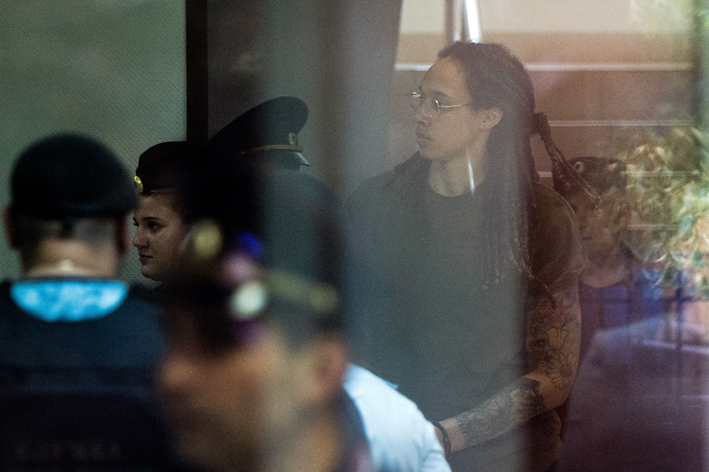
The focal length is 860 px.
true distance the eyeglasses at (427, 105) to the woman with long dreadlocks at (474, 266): 0.34 metres
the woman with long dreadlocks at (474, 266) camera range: 1.75 metres
